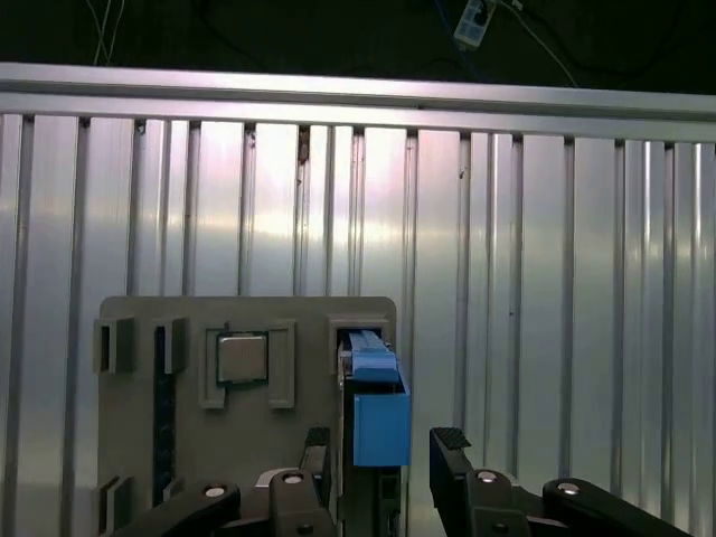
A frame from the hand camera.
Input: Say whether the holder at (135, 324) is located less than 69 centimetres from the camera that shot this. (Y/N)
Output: Y
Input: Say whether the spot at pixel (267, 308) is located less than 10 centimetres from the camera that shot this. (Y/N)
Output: N
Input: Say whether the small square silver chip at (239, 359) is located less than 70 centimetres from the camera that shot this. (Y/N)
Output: Y
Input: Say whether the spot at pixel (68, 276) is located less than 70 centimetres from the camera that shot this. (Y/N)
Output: Y
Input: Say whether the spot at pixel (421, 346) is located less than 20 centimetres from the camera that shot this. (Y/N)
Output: N
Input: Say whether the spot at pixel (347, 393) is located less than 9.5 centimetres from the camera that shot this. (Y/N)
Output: N
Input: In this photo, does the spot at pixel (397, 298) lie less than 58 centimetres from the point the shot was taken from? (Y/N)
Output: Y
